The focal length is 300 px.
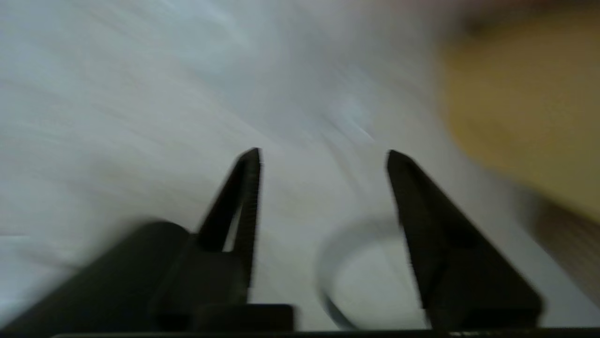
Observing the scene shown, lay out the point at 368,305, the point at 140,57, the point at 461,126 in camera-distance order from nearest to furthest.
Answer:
the point at 461,126 < the point at 140,57 < the point at 368,305

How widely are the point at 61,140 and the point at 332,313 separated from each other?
0.575 metres

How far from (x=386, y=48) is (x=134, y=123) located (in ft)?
1.300

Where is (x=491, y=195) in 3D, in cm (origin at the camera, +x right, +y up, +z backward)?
(29.8, -4.1, -46.2)

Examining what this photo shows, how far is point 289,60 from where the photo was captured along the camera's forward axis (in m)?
0.416

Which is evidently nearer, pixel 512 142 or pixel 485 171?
pixel 512 142

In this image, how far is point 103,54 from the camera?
1.482 feet

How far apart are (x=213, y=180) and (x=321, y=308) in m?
0.320

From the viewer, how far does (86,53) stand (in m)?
0.456

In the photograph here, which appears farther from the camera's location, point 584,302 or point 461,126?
point 584,302

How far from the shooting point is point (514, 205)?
0.466 m

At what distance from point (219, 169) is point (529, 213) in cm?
48.7

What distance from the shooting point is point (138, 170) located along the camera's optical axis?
0.501m

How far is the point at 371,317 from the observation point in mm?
574

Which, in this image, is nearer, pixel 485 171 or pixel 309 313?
pixel 485 171

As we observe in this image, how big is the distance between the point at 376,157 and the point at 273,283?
1.007 feet

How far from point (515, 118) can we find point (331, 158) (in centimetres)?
24.4

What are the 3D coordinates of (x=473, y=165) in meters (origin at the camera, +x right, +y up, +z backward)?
(0.260, 0.007, -0.447)

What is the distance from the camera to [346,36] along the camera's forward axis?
15.58 inches

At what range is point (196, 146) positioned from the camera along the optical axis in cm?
47.5

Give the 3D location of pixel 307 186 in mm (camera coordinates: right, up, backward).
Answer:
(13, -27, -484)

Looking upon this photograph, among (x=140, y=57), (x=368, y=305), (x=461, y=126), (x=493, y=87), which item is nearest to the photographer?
(x=493, y=87)

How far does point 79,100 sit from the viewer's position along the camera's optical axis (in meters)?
0.482
